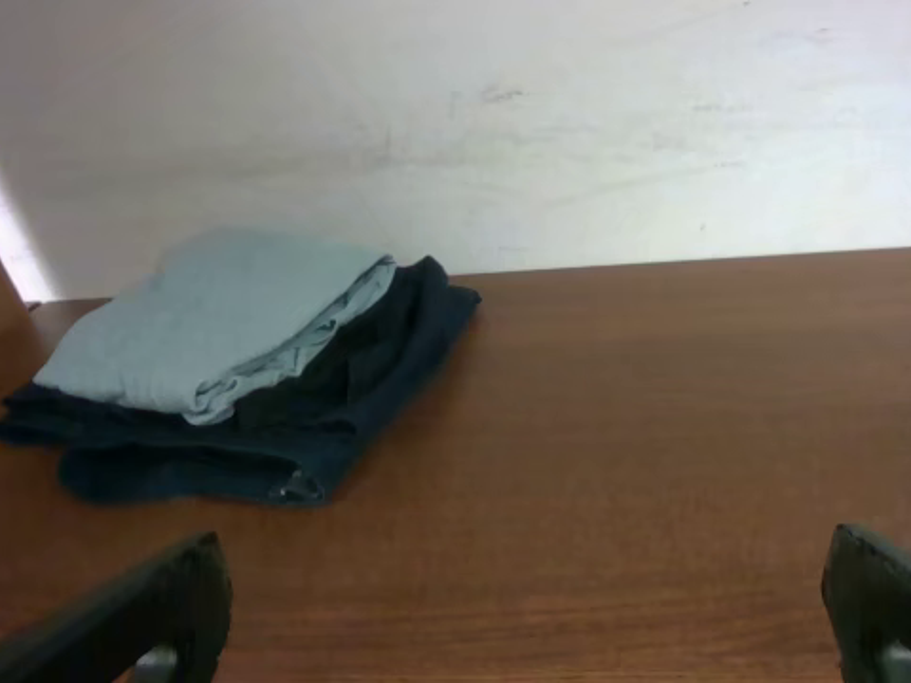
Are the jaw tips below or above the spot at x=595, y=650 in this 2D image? Above.
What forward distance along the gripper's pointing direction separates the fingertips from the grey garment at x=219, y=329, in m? 0.304 m.
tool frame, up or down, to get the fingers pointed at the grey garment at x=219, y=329 Down.
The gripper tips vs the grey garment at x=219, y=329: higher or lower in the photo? Lower.
